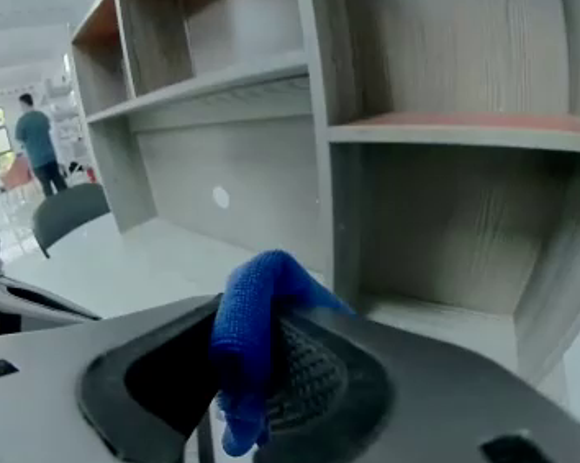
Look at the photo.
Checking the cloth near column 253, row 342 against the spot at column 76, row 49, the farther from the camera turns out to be the spot at column 76, row 49.
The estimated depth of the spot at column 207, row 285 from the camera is 45.5 cm.
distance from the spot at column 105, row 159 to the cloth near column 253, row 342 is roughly 69.2 cm
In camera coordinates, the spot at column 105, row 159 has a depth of 53.1 cm.
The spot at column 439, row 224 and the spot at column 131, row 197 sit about 73.3 cm from each other.
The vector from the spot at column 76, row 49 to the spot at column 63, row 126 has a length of 444.6 cm.
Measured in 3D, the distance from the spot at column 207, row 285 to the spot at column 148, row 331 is 40.0 cm.
